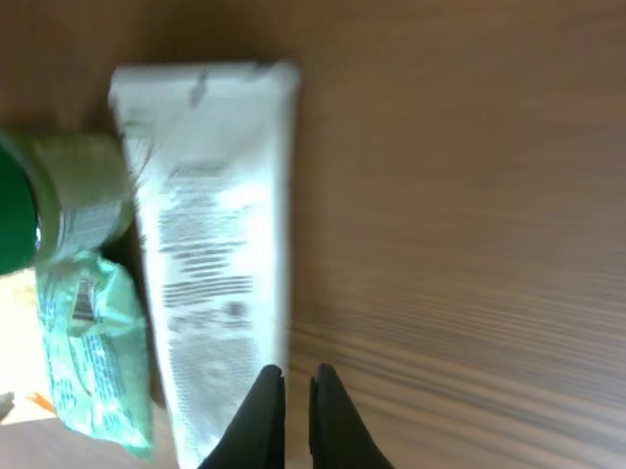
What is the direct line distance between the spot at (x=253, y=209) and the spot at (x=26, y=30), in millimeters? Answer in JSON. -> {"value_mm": 185}
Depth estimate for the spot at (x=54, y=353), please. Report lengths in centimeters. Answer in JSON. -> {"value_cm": 23.2}
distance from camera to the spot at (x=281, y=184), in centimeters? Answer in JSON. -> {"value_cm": 18.5}
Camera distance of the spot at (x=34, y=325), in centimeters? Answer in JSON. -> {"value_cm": 27.6}
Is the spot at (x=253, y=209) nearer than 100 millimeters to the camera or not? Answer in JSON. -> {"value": false}
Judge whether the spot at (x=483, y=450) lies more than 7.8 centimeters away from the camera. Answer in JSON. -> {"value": true}
